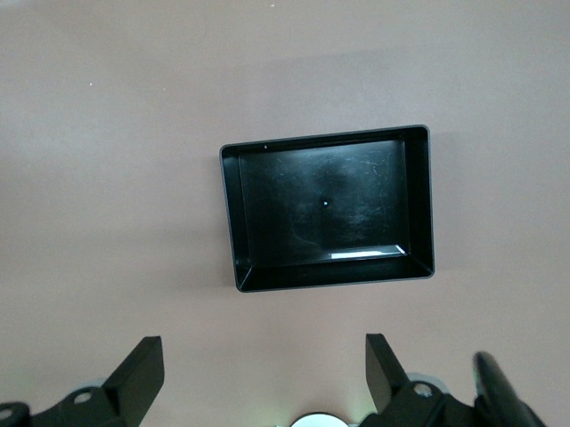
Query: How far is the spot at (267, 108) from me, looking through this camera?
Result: 617 millimeters
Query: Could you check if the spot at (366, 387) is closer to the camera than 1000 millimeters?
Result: Yes
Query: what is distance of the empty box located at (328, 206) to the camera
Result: 639 millimeters
